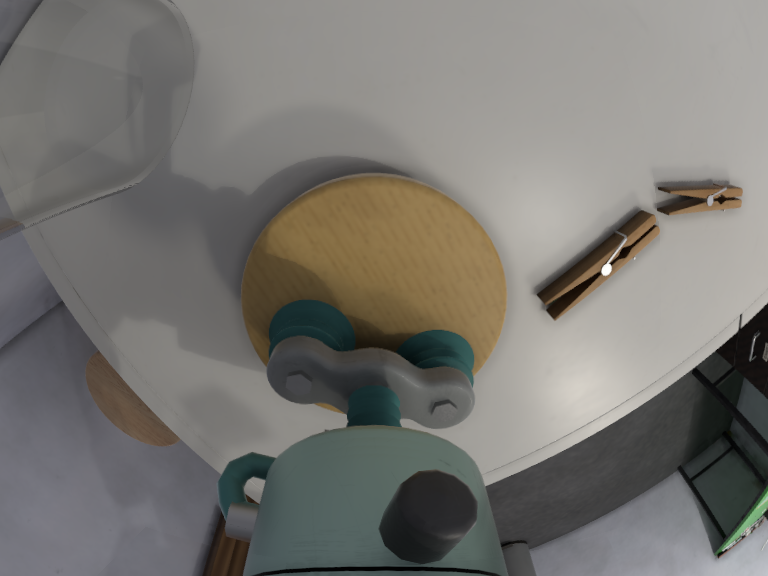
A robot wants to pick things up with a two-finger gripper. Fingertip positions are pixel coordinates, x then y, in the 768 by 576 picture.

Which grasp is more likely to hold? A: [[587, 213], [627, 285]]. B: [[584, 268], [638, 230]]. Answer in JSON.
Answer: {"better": "A", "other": "too_narrow"}

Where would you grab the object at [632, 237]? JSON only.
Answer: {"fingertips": [[585, 232], [610, 287]]}

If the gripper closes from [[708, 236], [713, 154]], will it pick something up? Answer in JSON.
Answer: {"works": true}

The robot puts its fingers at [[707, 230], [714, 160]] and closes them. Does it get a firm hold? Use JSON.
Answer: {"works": true}

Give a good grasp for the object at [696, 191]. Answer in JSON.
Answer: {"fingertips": [[698, 227], [702, 165]]}

